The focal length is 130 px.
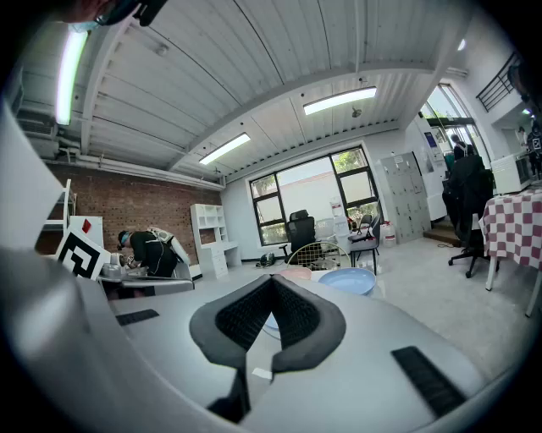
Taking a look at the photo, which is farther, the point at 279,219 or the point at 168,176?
the point at 279,219

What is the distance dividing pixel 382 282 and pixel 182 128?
3.73 metres

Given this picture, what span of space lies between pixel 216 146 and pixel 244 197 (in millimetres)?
1741

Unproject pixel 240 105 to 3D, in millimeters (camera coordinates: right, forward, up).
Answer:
(-497, 1641, 1666)

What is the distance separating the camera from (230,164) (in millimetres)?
3414

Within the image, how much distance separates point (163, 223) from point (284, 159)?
3412 millimetres

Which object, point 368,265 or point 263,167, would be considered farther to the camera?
point 263,167

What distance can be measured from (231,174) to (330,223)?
328.7 cm

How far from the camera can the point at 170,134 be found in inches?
67.68

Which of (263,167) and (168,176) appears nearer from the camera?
(168,176)

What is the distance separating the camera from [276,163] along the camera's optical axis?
11.510ft

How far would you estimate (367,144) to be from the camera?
100.19 inches

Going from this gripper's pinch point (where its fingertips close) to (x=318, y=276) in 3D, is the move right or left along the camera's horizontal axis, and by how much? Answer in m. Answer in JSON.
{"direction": "right", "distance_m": 0.252}

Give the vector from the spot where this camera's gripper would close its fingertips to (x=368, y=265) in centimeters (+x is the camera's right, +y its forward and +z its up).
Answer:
(152.8, 156.1, -81.1)

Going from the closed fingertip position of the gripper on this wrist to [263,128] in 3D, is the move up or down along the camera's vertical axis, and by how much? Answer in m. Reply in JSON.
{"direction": "up", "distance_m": 1.721}

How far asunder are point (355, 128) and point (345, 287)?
3668 mm

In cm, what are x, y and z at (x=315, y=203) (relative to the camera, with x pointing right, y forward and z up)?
(114.6, 334.3, 22.1)

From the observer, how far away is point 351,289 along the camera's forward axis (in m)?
0.42

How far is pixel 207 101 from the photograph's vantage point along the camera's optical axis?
141.0 centimetres

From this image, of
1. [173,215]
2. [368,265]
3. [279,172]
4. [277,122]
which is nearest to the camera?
[368,265]

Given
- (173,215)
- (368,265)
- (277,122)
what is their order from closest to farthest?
1. (368,265)
2. (277,122)
3. (173,215)

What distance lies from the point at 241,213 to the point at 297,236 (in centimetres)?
224.0

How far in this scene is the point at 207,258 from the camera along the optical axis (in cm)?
274.8

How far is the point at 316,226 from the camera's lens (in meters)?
2.58

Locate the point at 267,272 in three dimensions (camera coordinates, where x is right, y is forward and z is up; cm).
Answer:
(-11.8, 258.3, -130.7)

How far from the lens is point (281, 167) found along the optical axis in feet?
11.97

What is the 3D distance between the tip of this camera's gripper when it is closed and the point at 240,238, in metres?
3.98
